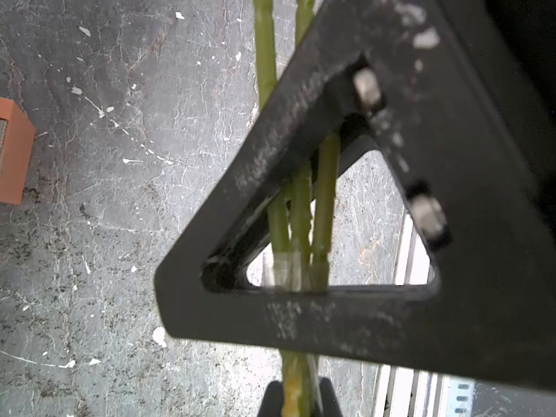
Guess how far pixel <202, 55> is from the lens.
26.3 cm

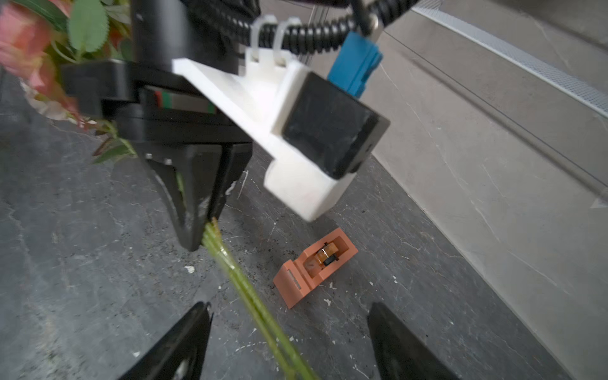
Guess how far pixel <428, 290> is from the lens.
38.2 cm

